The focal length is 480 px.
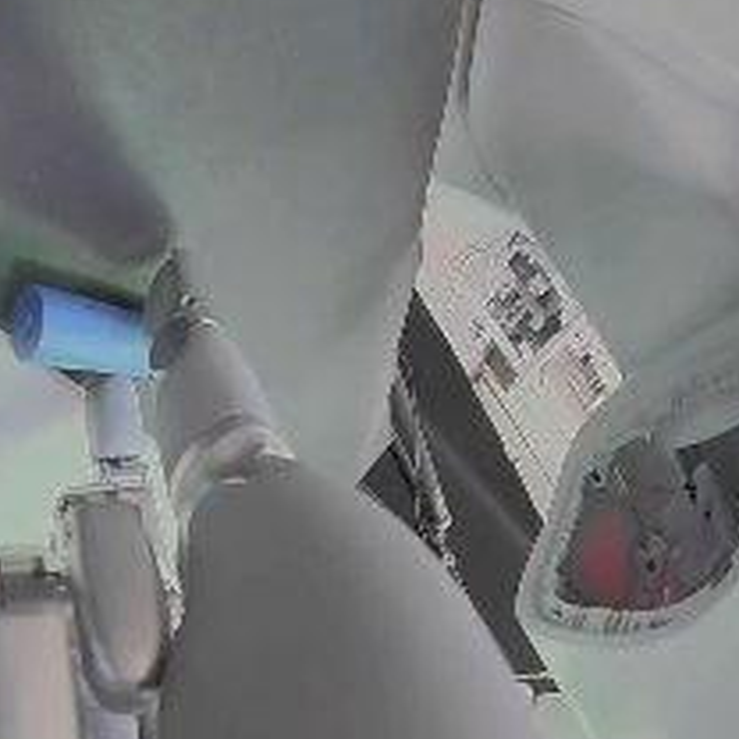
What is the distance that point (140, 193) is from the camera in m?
0.094

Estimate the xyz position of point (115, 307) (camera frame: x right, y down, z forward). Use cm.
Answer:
(-6.1, -1.4, 10.7)

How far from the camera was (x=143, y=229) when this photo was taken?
10.1 cm

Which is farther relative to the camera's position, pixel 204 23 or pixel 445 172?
pixel 445 172

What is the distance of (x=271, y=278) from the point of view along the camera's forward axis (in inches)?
6.40

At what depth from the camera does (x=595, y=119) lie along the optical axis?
236mm

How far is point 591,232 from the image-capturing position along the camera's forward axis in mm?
267

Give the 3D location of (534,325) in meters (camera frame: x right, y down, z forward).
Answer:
(1.183, -0.279, 3.448)

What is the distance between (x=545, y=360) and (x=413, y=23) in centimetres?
349.6

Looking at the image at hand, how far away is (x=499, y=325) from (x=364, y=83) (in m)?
3.296

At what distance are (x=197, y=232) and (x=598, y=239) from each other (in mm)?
229

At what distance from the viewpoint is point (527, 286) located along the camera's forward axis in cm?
340.7

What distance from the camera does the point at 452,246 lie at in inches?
107.68

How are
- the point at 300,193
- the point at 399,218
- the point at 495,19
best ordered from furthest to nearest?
the point at 495,19, the point at 399,218, the point at 300,193

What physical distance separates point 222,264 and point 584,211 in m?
0.215

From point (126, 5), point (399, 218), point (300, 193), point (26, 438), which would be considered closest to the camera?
point (126, 5)

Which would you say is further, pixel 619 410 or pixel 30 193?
pixel 619 410

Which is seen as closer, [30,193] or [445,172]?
[30,193]

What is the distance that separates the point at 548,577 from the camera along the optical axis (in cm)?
27.2

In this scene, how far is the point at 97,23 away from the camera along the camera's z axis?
6.5 centimetres

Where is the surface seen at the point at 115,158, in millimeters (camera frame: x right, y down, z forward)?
(-47, -36, 84)

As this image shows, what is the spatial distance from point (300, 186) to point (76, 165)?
0.243 feet
